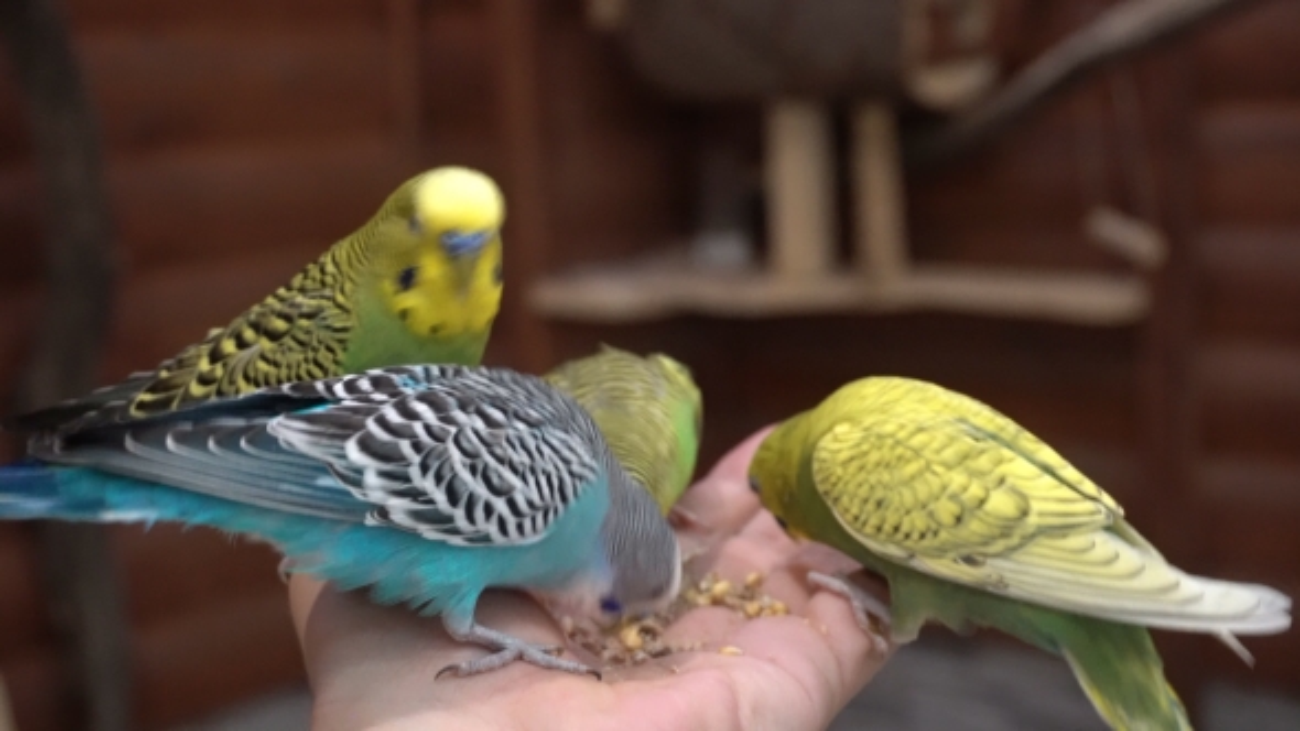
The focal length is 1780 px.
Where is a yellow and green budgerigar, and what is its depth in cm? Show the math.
Position in the image: (342, 309)
Edge pixels: (16, 423), (501, 225)
Size in the image = √((501 − 16)² + (423 − 225)²) = 524 px
Physical size ≈ 10.0 cm
Distance from the camera = focal length × physical size / size in the image = 1780 × 10.0 / 524 = 34.0 cm
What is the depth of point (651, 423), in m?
0.393
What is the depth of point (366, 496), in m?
0.312
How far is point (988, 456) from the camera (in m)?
0.345
